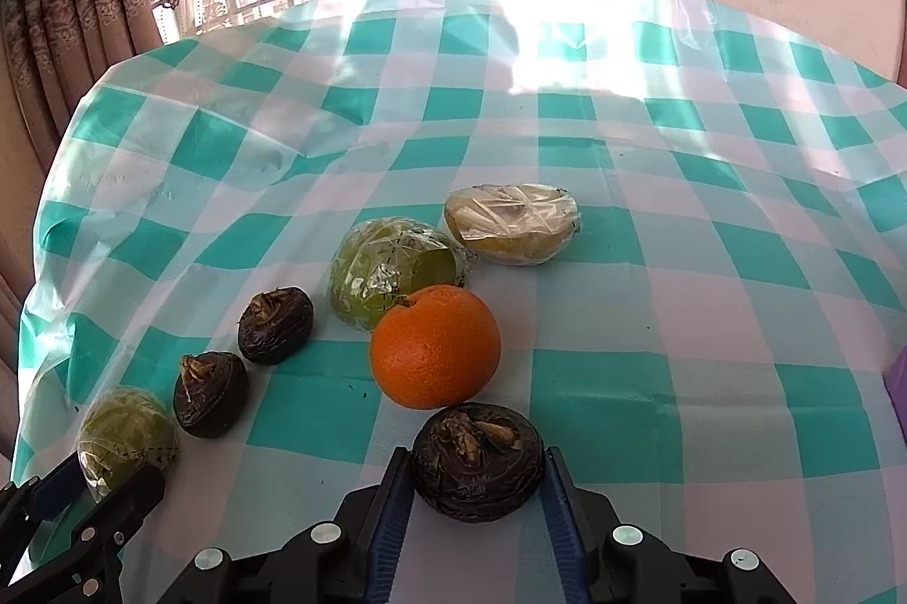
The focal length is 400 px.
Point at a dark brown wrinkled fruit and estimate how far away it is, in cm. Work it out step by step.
Pixel: (479, 459)
Endpoints: (413, 462), (543, 462)
Size in pixels = 543 - 413 = 130 px
Actual size ≈ 3.8 cm
Distance = focal length × actual size / size in pixels = 400 × 3.8 / 130 = 11.7 cm
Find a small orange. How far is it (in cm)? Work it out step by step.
Pixel: (435, 348)
Endpoints: (380, 386), (490, 312)
Size in pixels = √((490 - 380)² + (386 - 312)²) = 133 px
Actual size ≈ 4.4 cm
Distance = focal length × actual size / size in pixels = 400 × 4.4 / 133 = 13.2 cm
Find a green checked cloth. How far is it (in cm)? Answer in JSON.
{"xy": [780, 211], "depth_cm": 21.8}
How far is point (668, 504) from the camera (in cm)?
11.6
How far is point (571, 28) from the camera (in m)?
0.319
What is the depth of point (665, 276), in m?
0.179
